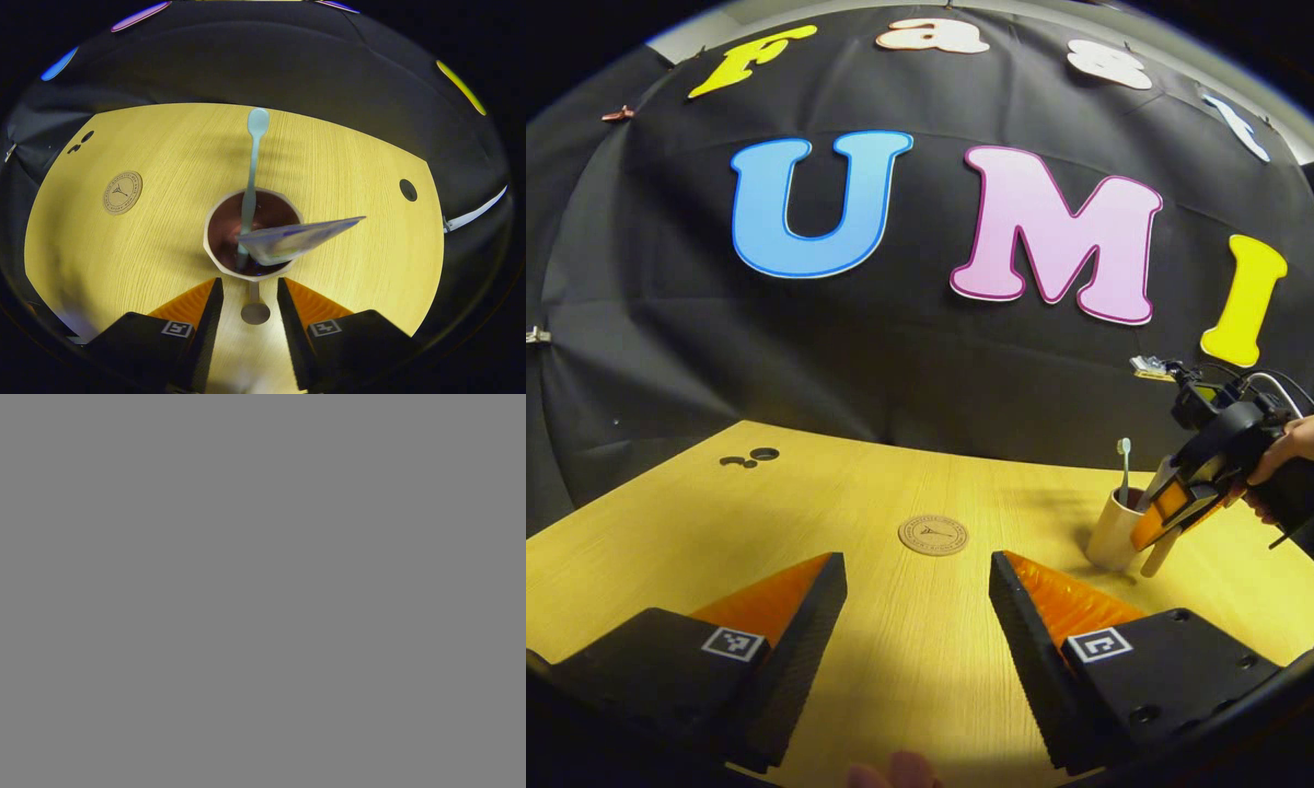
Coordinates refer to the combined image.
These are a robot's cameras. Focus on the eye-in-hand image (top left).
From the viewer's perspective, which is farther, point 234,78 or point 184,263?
point 234,78

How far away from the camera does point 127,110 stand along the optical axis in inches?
14.19

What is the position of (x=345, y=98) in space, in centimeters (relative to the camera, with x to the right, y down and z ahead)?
(15.7, -20.8, 25.3)

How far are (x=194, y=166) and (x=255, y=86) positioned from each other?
214 millimetres

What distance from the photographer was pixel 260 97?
31.4 centimetres

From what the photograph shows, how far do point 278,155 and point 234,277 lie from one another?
22.4 centimetres

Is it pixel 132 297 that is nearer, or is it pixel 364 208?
pixel 132 297

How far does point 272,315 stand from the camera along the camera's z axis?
0.175 meters

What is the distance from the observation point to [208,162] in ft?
0.900

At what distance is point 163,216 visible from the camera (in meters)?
0.226

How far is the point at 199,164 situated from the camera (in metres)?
0.272

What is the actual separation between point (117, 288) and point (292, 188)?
1.073 feet

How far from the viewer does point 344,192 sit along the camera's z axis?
262mm

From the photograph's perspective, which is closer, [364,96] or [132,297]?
[132,297]

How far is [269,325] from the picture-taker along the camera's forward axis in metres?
0.167

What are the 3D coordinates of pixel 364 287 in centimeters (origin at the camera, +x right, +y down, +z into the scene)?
(15.1, 14.6, 19.3)

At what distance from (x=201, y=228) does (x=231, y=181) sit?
0.089 metres
